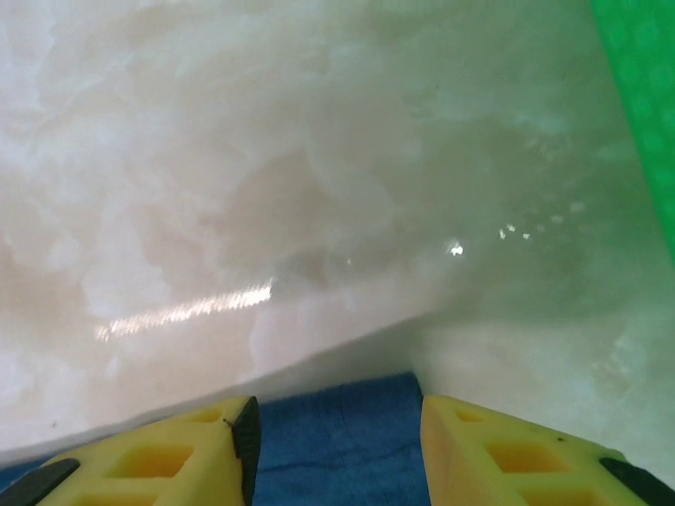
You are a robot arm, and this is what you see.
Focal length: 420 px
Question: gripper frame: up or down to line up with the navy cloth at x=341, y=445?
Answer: down

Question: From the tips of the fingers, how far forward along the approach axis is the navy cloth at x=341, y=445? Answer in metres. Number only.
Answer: 0.015

